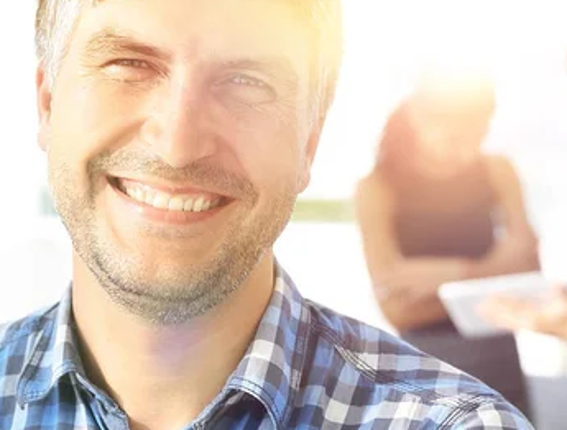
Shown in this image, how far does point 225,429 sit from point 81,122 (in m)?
0.32

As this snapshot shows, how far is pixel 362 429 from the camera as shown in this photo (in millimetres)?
1137

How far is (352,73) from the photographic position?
2.55 m

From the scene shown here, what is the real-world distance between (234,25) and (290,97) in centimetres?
9

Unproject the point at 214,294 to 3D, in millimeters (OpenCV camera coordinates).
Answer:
(-66, 76, 1203)

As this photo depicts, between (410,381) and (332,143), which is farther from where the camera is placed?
(332,143)

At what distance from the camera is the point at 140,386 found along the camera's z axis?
1.23 metres

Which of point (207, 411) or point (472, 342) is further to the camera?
point (472, 342)

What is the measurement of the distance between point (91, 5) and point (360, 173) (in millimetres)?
1374

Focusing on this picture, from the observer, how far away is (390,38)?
262 centimetres

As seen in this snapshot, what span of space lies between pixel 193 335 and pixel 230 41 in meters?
0.29

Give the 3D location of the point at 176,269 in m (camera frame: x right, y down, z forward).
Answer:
(-0.10, 0.05, 1.20)

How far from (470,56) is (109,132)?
1.59m

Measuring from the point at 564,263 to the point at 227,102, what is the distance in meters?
1.58

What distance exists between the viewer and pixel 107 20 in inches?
46.0

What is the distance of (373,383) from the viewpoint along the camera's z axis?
3.83 ft

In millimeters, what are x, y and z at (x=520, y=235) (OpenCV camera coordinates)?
(487, 42, 2585)

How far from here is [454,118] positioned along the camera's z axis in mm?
2600

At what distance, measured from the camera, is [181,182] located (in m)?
1.17

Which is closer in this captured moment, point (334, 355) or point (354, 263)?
point (334, 355)

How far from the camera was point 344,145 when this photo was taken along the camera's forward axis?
253cm
